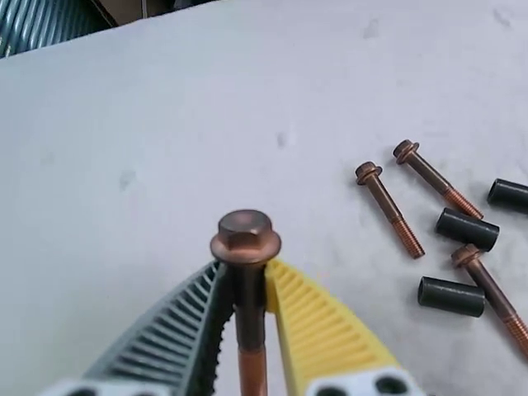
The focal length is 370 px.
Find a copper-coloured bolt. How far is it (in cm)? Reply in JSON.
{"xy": [367, 172], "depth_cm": 25.9}
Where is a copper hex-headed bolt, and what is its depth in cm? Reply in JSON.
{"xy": [466, 256], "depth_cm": 22.0}
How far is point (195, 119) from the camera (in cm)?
32.6
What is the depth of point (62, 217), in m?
0.314
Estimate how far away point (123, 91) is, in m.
0.361
